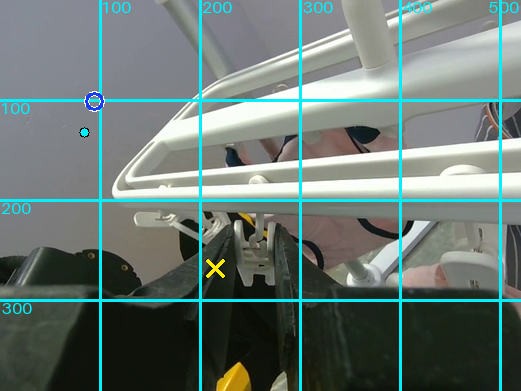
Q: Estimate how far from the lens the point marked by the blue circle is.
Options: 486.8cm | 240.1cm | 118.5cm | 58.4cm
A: 58.4cm
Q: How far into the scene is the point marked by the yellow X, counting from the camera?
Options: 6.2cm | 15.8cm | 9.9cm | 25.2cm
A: 9.9cm
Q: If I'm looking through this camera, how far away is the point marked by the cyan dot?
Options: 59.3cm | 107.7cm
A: 59.3cm
